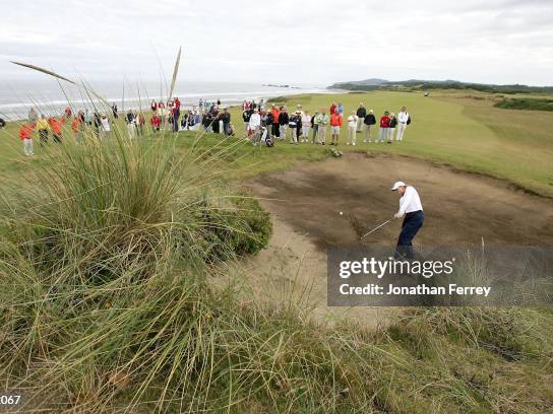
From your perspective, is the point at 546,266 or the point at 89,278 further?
the point at 546,266

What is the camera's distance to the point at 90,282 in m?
3.02

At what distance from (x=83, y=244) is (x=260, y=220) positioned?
137 inches

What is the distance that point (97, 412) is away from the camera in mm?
2276

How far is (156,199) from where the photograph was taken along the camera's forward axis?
10.7ft

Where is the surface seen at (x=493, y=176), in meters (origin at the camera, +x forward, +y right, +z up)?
(12.99, 7.41, 1.06)

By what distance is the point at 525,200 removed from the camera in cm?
1097

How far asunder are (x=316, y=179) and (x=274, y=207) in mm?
3243

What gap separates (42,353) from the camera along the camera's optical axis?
8.41ft

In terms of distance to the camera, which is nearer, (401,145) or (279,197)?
(279,197)

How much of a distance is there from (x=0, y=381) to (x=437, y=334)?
408cm

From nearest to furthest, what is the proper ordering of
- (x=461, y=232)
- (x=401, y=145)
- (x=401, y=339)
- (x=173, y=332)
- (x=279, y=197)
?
(x=173, y=332)
(x=401, y=339)
(x=461, y=232)
(x=279, y=197)
(x=401, y=145)

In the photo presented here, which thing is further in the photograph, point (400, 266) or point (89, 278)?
point (400, 266)

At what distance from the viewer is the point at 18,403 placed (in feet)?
7.48

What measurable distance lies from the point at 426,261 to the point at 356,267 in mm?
1211

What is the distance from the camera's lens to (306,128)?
1776 cm

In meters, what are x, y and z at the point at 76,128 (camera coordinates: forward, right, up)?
(3.60, -1.92, 0.76)

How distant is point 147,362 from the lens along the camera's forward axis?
2.67 meters

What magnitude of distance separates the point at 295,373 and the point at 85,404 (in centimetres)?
141

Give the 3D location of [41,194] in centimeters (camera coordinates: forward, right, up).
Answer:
(336, -212, 11)

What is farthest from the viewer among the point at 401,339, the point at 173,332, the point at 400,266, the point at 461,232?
the point at 461,232

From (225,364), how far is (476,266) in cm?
413

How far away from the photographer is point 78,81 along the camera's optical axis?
133 inches
